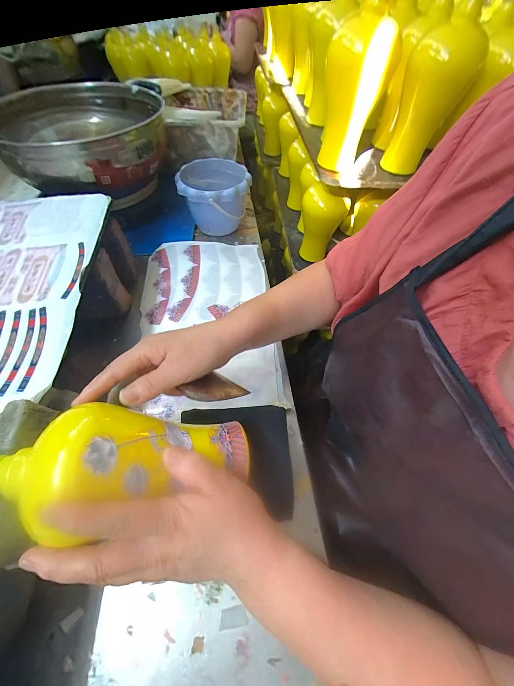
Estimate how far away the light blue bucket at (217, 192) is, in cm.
57.5
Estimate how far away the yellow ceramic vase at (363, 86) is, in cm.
41.6
